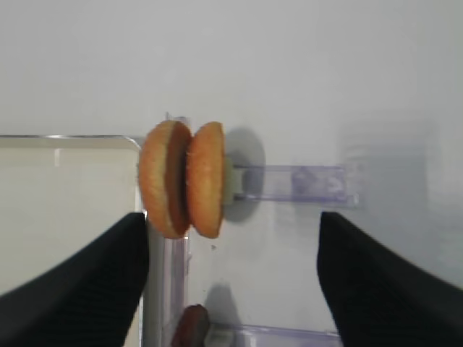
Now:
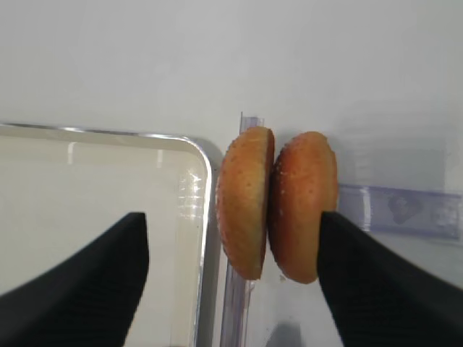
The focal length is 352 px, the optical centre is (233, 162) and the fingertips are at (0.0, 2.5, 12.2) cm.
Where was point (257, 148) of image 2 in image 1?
[162, 134]
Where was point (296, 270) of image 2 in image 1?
[201, 225]
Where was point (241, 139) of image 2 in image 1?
[153, 129]
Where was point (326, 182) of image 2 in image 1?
[215, 156]
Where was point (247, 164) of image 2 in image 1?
[154, 146]
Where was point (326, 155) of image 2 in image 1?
[216, 137]
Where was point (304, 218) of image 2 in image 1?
[200, 184]
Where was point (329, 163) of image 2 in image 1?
[218, 143]
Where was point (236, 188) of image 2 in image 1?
[146, 163]
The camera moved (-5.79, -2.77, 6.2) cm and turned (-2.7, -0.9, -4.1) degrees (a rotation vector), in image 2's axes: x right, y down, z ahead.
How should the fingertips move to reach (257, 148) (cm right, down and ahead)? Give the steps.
In image 1: (162, 134)
Lens distortion: small
Corrected for the turn = (162, 134) rotated by (2.7, 0.9, 4.1) degrees = (170, 113)
Parallax in x = 170 - 257 = -87 px
Pixels from centre = 170 - 233 = -63 px
Depth = (focal length · move right - pixels from centre · move ahead) / parallax = (352 · (-5.79) - (-63) · 6.2) / (-87) = (-2038.08 - (-390.6)) / (-87) = -1647.48 / (-87) = 18.9 cm
Right of the camera = (x - centre x) · depth / focal length = (257 - 233) · 18.9 / 352 = 1.3 cm
Down from the camera = (y - centre y) · depth / focal length = (148 - 162) · 18.9 / 352 = -0.8 cm
Offset = (right, down, depth) - fingertips = (1.3, -0.8, 18.9) - (0.0, 2.5, 12.2) = (1.3, -3.3, 6.7) cm
Between the fingers? no
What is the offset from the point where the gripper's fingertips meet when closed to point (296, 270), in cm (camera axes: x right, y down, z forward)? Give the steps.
In image 1: (201, 225)
Lens distortion: small
Corrected for the turn = (201, 225) rotated by (2.7, 0.9, 4.1) degrees = (203, 206)
Parallax in x = 203 - 296 = -93 px
Pixels from centre = 203 - 233 = -30 px
Depth = (focal length · move right - pixels from centre · move ahead) / parallax = (352 · (-5.79) - (-30) · 6.2) / (-93) = (-2038.08 - (-186)) / (-93) = -1852.08 / (-93) = 19.9 cm
Right of the camera = (x - centre x) · depth / focal length = (296 - 233) · 19.9 / 352 = 3.6 cm
Down from the camera = (y - centre y) · depth / focal length = (270 - 162) · 19.9 / 352 = 6.1 cm
Offset = (right, down, depth) - fingertips = (3.6, 6.1, 19.9) - (0.0, 2.5, 12.2) = (3.6, 3.6, 7.7) cm
Between the fingers? no
